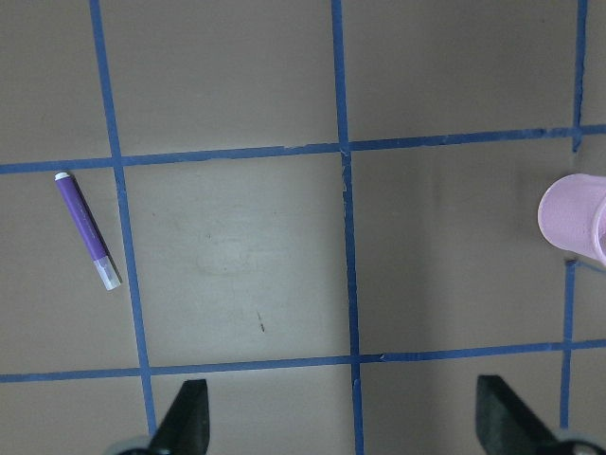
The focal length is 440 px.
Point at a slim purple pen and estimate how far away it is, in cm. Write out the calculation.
Pixel: (66, 184)
Endpoints: (60, 173), (115, 288)
Span in the image = √((115 - 60)² + (288 - 173)²) = 127 px
True span ≈ 13.4 cm
Depth = focal length × true span / span in the image = 440 × 13.4 / 127 = 46.4 cm
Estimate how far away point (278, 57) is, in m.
0.446
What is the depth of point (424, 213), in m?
0.473
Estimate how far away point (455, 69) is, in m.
0.447
